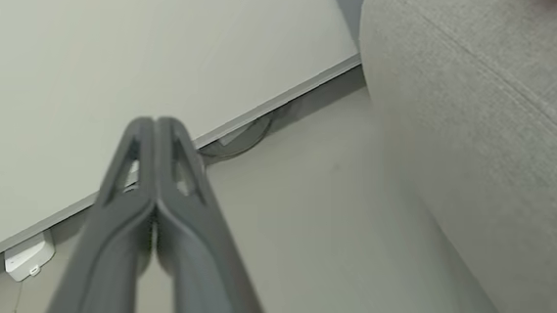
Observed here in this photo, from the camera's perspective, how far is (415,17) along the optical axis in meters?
0.367

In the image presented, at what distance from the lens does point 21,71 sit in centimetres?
62.7

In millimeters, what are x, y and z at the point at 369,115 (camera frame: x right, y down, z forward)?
(138, -66, 807)

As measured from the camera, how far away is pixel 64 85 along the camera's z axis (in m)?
0.660

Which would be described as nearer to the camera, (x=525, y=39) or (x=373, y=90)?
(x=525, y=39)

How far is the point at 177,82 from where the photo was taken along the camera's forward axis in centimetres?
71.7

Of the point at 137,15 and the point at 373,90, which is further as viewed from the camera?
the point at 137,15

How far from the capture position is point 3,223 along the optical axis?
77.9 cm

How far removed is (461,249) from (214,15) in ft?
1.417

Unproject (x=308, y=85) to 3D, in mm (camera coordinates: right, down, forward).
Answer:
(46, -115, 794)

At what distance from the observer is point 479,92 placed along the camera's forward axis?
0.303m

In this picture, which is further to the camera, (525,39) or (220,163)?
(220,163)

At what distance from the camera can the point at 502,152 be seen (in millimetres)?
288

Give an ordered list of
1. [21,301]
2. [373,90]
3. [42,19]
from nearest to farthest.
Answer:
[373,90]
[42,19]
[21,301]

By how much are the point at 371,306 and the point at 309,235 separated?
0.129 meters

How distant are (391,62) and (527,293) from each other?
182 mm

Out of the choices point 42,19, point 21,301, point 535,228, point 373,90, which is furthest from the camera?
point 21,301

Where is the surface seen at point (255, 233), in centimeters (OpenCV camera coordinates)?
(-3.5, 11.1, 72.6)

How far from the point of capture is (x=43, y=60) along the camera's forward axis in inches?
24.70

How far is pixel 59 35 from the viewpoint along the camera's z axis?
61.4cm

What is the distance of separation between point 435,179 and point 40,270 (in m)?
0.738

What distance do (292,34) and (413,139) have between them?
14.53 inches

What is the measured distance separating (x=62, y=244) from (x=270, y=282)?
0.445 metres
